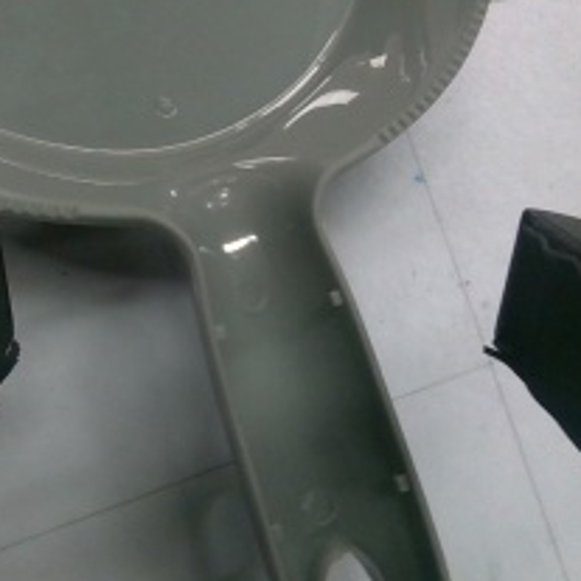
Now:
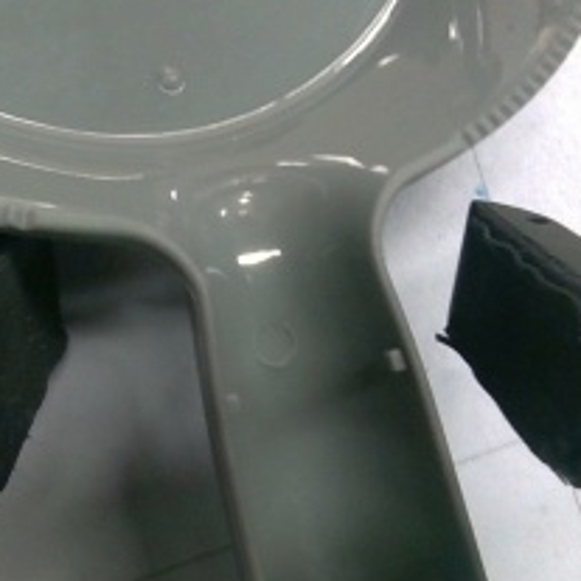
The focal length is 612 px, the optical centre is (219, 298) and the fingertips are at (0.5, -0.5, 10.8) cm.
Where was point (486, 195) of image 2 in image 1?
[424, 181]
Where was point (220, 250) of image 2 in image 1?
[209, 232]
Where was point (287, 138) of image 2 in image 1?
[259, 144]
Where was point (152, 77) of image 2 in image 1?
[152, 105]
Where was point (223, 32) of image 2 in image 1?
[203, 62]
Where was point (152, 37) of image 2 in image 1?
[147, 70]
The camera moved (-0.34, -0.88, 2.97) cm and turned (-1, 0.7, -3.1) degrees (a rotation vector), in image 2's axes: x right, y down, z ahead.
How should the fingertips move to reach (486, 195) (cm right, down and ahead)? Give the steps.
In image 1: (424, 181)
Lens distortion: small
With the camera's turn undone = (424, 181) rotated by (1, -0.7, 3.1) degrees = (423, 181)
Disparity in x = 423 - 486 = -63 px
Pixels from centre = 423 - 219 = 204 px
Depth = (focal length · move right - pixels from centre · move ahead) / disparity = (612 · (-0.34) - 204 · 2.97) / (-63) = (-208.08 - 605.88) / (-63) = -813.96 / (-63) = 12.9 cm
Right of the camera = (x - centre x) · depth / focal length = (486 - 219) · 12.9 / 612 = 5.6 cm
Down from the camera = (y - centre y) · depth / focal length = (195 - 298) · 12.9 / 612 = -2.2 cm
Offset = (right, down, depth) - fingertips = (5.6, -2.2, 12.9) - (0.5, -0.5, 10.8) = (5.1, -1.7, 2.1) cm
If I closed now, would that point be between the fingertips? no
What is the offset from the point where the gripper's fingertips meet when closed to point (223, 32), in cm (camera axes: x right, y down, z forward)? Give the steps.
In image 1: (203, 62)
Lens distortion: small
With the camera's turn undone = (203, 62) rotated by (1, -0.7, 3.1) degrees = (209, 49)
Disparity in y = 49 - 32 = 17 px
Pixels from centre = 49 - 298 = -249 px
Depth = (focal length · move down - pixels from centre · move ahead) / disparity = (612 · (-0.88) - (-249) · 2.97) / 17 = (-538.56 - (-739.53)) / 17 = 200.97 / 17 = 11.8 cm
Right of the camera = (x - centre x) · depth / focal length = (223 - 219) · 11.8 / 612 = 0.1 cm
Down from the camera = (y - centre y) · depth / focal length = (32 - 298) · 11.8 / 612 = -5.1 cm
Offset = (right, down, depth) - fingertips = (0.1, -5.1, 11.8) - (0.5, -0.5, 10.8) = (-0.4, -4.6, 1.0) cm
If I closed now, would that point be between the fingertips? no
